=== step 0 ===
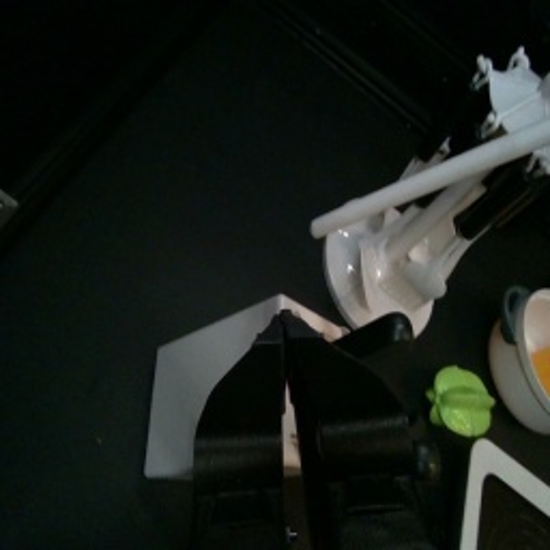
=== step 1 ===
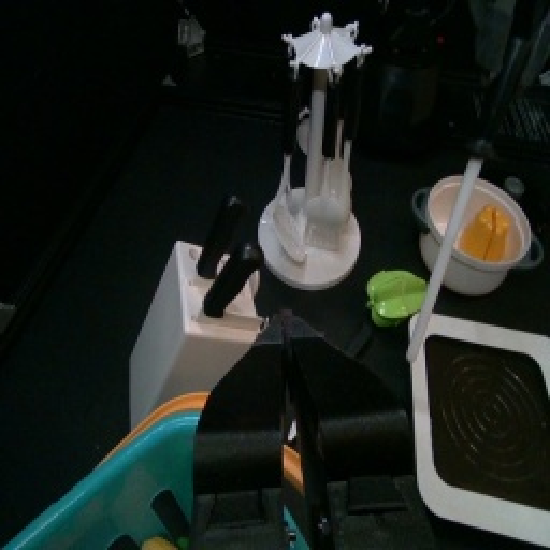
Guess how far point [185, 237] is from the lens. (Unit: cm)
49.0 centimeters
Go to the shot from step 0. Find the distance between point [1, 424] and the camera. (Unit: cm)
27.8 centimeters
